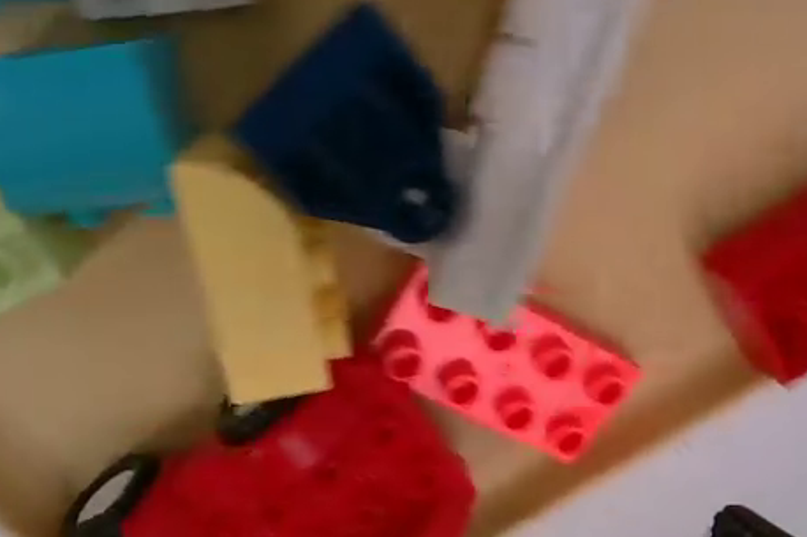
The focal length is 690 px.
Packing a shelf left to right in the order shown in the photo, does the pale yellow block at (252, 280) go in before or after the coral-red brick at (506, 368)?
before

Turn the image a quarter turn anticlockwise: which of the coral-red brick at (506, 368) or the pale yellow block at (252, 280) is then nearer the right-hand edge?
the coral-red brick

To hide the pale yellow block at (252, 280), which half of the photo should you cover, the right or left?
left

